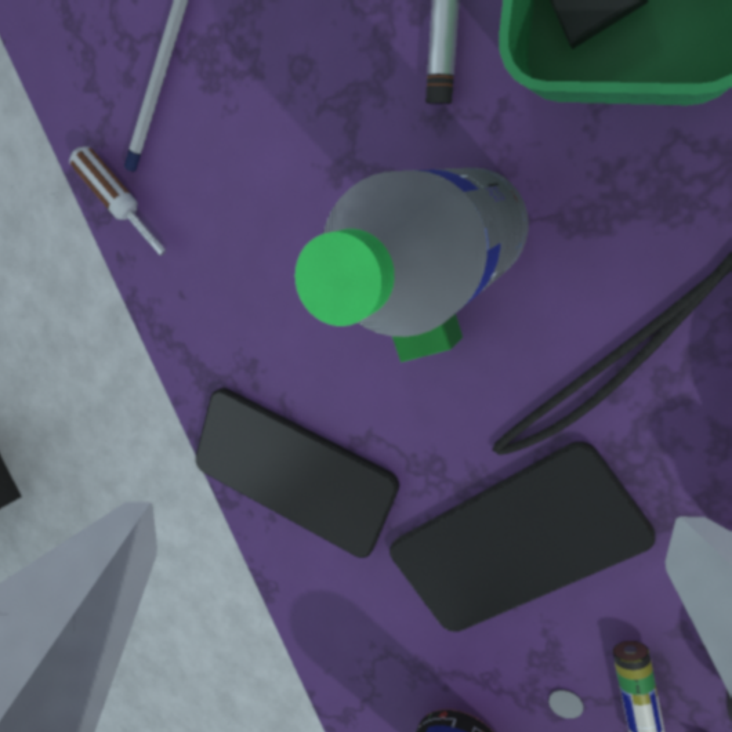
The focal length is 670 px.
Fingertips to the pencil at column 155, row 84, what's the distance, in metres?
0.41 m
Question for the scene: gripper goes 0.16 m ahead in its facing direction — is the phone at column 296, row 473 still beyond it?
Yep
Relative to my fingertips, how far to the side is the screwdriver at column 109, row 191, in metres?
Left by 0.17 m
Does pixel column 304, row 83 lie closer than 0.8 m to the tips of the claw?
Yep
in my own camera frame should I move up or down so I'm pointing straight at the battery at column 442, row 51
Up
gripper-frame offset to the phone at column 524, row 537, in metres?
Right by 0.10 m, down by 0.19 m and forward by 0.26 m
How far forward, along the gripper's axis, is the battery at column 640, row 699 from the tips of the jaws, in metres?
0.22 m
